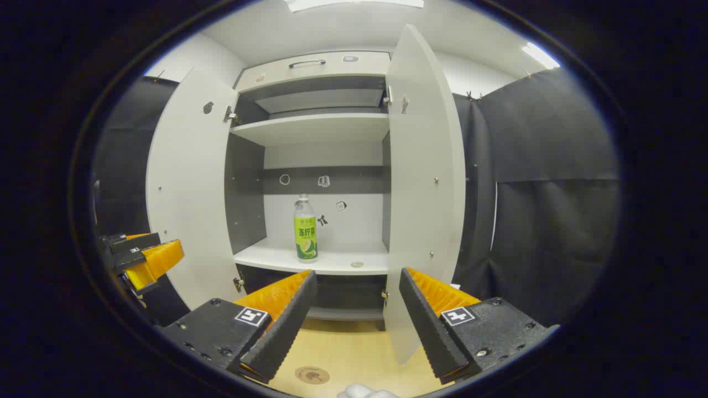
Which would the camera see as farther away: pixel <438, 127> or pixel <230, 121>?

pixel <230, 121>

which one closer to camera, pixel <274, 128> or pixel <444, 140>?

pixel <444, 140>

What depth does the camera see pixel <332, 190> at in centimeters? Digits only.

66.9

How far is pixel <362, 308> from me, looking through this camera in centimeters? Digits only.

54.2

